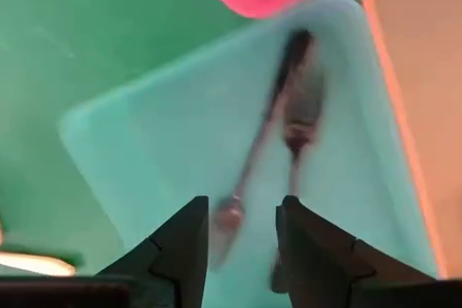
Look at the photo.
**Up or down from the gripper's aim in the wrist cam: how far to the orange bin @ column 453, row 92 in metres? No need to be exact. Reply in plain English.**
Should be 0.02 m up.

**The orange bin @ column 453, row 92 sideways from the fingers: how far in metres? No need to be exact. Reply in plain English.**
0.14 m right, approximately.

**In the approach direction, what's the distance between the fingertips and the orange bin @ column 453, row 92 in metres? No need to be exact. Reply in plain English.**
Around 0.12 m to go.

